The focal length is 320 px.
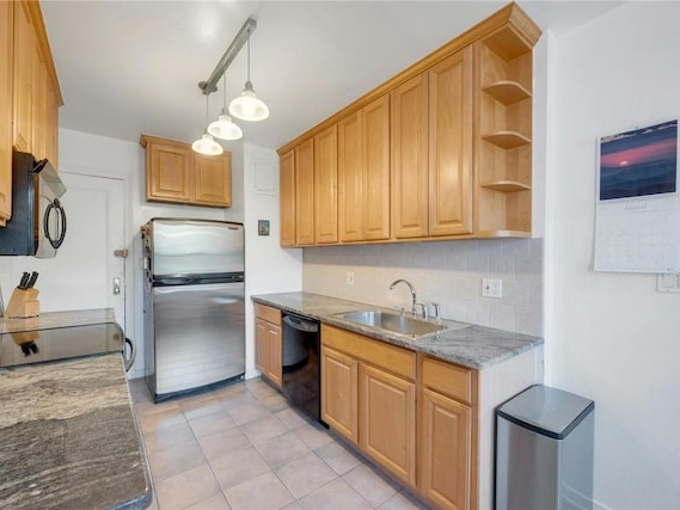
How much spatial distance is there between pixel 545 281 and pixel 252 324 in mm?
2654

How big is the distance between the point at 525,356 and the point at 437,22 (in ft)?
5.77

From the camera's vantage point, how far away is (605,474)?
158 centimetres

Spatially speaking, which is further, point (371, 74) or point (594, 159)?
point (371, 74)

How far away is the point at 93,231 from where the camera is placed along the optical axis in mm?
3110

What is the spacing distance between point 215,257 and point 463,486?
100 inches

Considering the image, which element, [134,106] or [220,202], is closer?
[134,106]

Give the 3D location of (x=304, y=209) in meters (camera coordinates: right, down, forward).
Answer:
(-0.35, -0.45, 3.17)

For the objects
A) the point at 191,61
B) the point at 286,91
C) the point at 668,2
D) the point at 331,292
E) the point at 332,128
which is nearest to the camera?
the point at 668,2

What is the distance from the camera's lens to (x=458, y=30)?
1680mm

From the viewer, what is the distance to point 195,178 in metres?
3.34

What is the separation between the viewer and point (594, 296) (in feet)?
5.33

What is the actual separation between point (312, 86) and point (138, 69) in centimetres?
110

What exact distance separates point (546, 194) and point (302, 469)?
2.13 metres

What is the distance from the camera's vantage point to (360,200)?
2494 mm

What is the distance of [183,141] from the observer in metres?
3.26

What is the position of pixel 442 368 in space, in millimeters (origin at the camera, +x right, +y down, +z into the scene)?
(489, 540, 1539)

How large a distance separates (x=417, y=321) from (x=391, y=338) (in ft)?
1.86

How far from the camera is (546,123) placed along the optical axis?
171 cm

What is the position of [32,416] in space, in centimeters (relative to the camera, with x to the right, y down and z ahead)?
(-77, 41, 81)

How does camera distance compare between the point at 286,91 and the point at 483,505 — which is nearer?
the point at 483,505

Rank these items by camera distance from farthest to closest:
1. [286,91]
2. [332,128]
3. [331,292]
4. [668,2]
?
[331,292], [332,128], [286,91], [668,2]

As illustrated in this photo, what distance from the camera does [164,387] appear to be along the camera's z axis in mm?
2817
